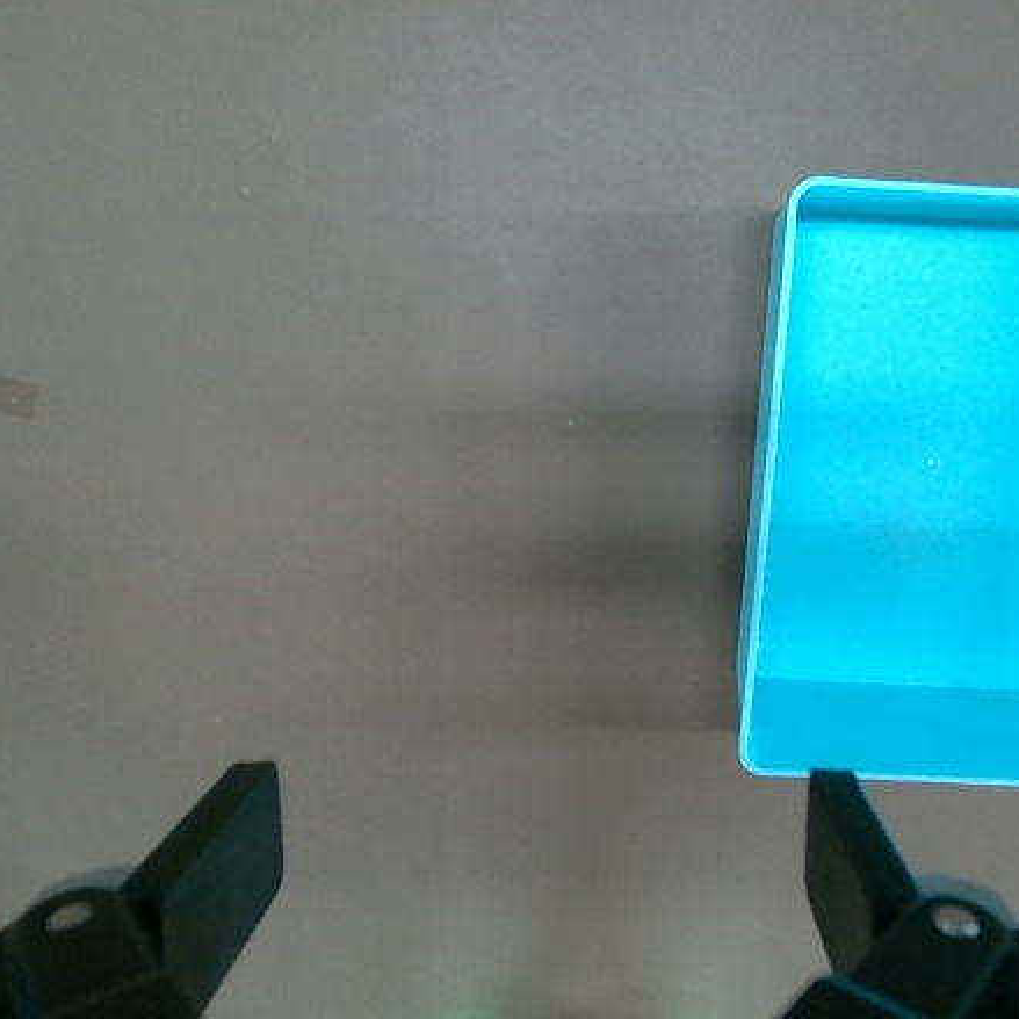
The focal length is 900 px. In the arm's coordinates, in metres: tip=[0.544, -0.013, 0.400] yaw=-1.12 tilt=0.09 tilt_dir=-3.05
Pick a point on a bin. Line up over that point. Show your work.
Bin: pixel (760, 488)
Going straight down, the gripper lands at: (608, 429)
Gap right in the picture ≈ 0.084 m
Gap up in the picture ≈ -0.021 m
Picture right, in the arm's axes = (cos(yaw), sin(yaw)) = (cos(-1.12), sin(-1.12)) = (0.436, -0.900)
Picture up, in the arm's axes = (-sin(yaw), cos(yaw)) = (0.900, 0.436)
Move = gap right × picture right + gap up × picture up = 0.084 × (0.436, -0.900) + (-0.021) × (0.900, 0.436) = (0.018, -0.085) m
Target = tip + move = (0.544, -0.013) + (0.018, -0.085) = (0.562, -0.098) m
Distance to move = √(0.018² + (-0.085)²) = 0.087 m
Lined up already (within 0.02 m)? 0.087 ≥ 0.02, so no
